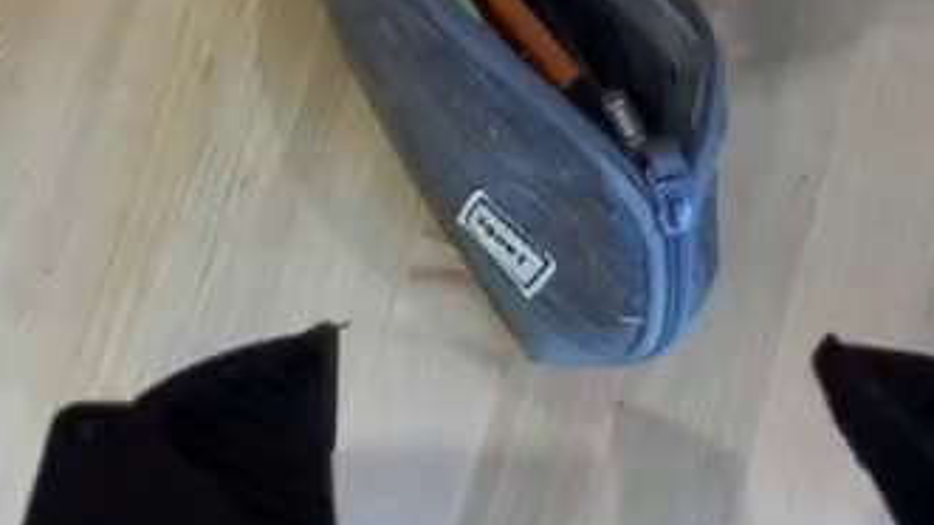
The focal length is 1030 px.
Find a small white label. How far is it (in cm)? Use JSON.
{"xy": [486, 227], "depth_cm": 35.0}
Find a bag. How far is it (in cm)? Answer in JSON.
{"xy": [574, 213], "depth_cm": 31.7}
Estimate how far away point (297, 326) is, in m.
0.386
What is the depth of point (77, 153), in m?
0.404
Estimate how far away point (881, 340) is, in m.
0.373
